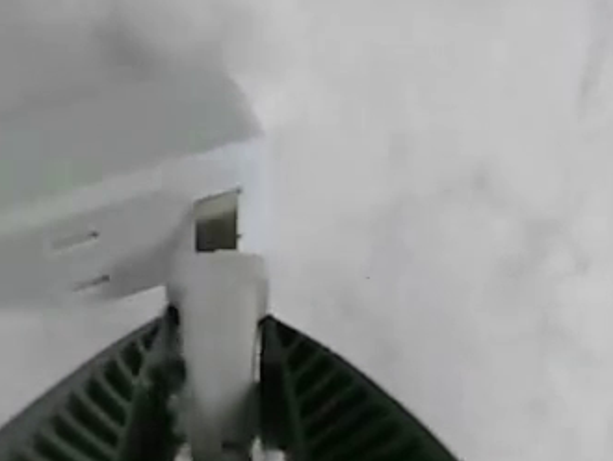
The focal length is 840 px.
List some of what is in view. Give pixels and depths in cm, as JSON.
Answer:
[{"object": "slim plug", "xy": [218, 292], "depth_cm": 11.8}, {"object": "boxy white outlet socket", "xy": [77, 199], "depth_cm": 11.8}]

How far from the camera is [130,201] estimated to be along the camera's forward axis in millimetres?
120

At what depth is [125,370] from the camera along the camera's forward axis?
113 millimetres

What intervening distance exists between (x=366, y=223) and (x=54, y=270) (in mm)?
50

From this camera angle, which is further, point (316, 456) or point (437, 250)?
point (437, 250)

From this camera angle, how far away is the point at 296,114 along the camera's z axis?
5.11 inches

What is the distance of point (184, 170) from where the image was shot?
12.0 cm

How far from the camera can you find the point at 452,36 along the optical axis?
0.418 feet

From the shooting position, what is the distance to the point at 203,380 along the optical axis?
0.383 ft

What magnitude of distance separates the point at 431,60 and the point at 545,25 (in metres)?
0.017

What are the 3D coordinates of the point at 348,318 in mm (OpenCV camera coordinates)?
(7, 15, 147)

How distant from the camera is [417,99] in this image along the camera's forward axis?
131mm

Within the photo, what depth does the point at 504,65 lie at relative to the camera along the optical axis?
0.130 m

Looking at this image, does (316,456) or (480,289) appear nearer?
(316,456)

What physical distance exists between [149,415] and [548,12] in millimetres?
82

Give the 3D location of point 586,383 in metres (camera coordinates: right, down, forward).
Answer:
(0.049, 0.027, 0.158)
